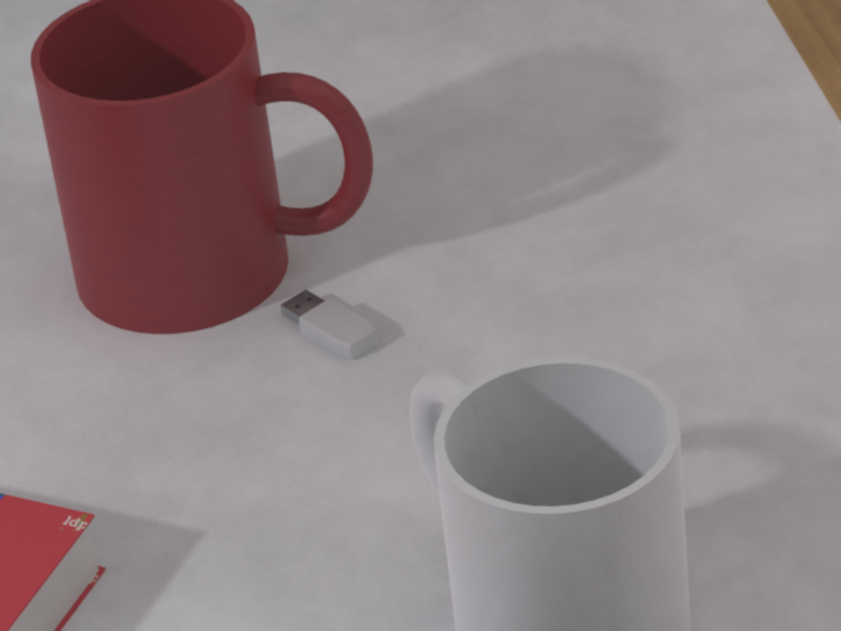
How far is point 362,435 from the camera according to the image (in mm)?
966

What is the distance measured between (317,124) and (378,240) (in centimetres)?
8.3

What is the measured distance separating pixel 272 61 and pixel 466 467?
33.6 cm

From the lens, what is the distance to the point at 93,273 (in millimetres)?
1018

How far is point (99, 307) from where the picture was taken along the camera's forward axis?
1.03m

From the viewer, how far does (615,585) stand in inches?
32.52

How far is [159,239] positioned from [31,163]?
137 mm

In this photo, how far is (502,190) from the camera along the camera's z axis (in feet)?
3.52

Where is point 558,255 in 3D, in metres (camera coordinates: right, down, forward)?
(0.049, -0.021, 1.036)

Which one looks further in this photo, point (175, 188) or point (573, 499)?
point (175, 188)

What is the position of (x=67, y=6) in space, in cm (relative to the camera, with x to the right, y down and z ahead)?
(-14.5, -12.7, 120.7)

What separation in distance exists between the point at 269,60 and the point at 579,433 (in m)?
0.33

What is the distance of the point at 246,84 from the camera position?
3.235 ft

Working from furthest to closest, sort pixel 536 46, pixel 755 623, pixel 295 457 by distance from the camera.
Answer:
pixel 536 46 > pixel 295 457 > pixel 755 623

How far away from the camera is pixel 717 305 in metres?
1.00

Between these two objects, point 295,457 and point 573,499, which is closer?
point 573,499

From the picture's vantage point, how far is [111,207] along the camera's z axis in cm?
99.2

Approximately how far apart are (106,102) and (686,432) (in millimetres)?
218

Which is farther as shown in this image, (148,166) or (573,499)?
(148,166)

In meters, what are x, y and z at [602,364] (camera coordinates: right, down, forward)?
(0.053, 0.014, 0.857)

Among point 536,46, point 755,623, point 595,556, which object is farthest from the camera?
point 536,46

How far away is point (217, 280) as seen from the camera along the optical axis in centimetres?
101.2

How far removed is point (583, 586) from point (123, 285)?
0.836 feet
